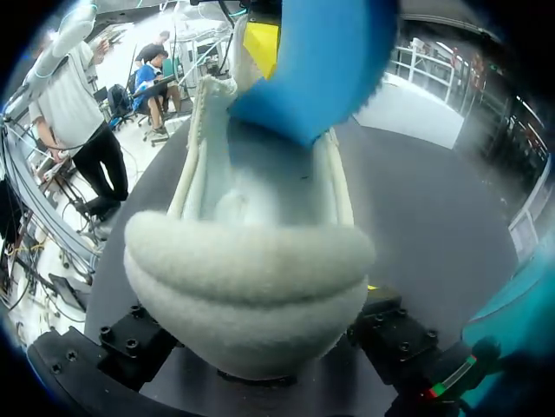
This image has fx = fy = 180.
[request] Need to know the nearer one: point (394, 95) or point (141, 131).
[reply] Point (394, 95)
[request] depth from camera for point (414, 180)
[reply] 19.6 cm
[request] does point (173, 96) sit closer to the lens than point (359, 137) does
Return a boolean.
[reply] False
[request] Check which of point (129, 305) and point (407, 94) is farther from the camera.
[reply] Point (407, 94)
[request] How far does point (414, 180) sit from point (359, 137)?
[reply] 11.6 cm
